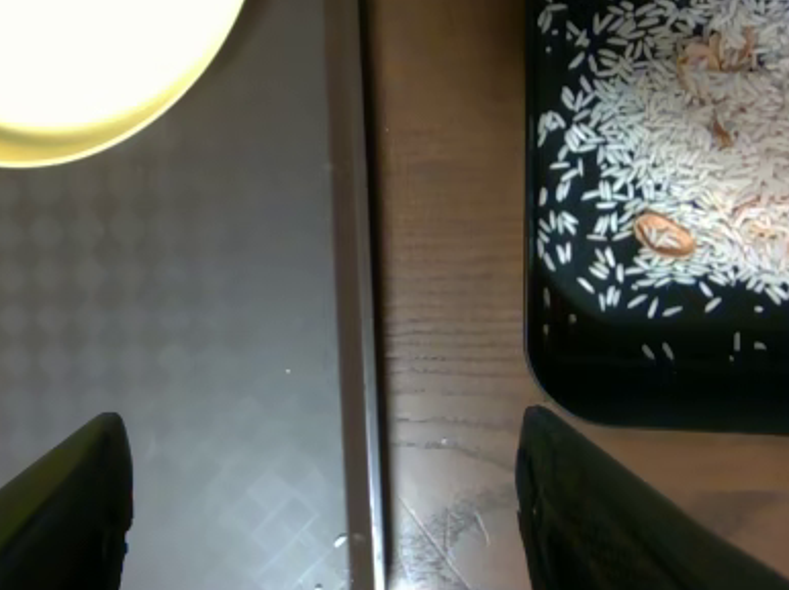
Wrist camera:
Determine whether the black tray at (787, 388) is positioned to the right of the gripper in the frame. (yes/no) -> Yes.
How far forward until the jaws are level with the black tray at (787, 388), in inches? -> I'd say 4.1 inches.
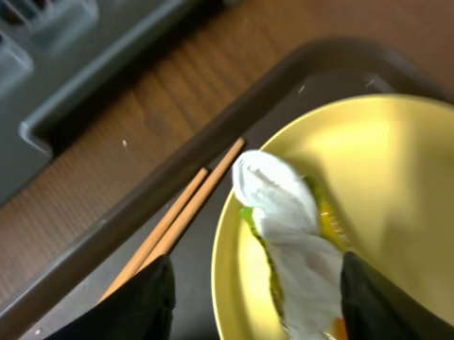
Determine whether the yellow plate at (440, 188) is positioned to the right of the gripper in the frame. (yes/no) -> Yes.
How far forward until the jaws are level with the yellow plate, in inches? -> I'd say 3.4 inches.
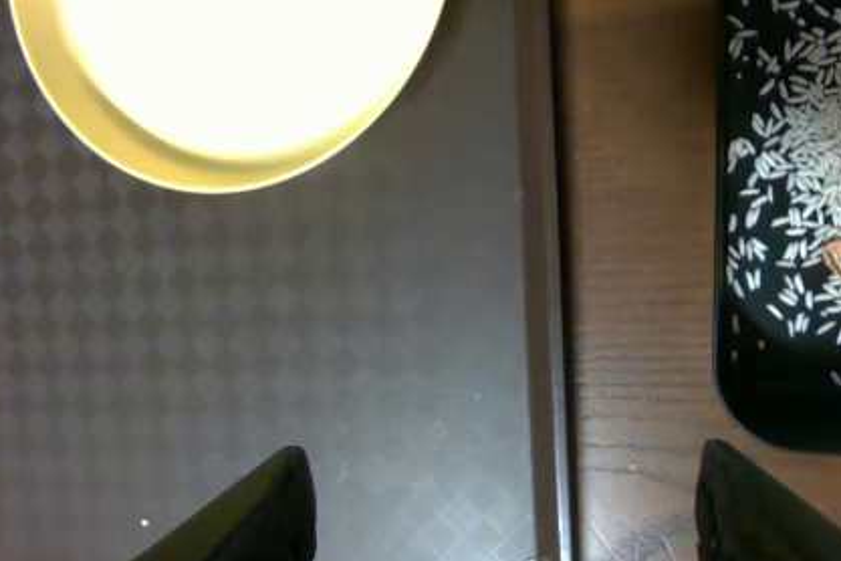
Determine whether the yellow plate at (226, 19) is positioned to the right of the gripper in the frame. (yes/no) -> No.
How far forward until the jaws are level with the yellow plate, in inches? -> I'd say 8.1 inches.
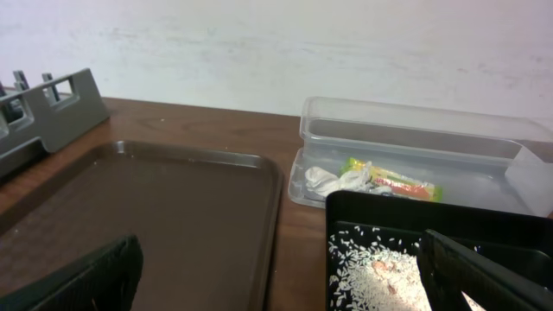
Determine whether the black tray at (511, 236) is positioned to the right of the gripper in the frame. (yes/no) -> Yes.
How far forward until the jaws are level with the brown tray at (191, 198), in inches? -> I'd say 9.1 inches.
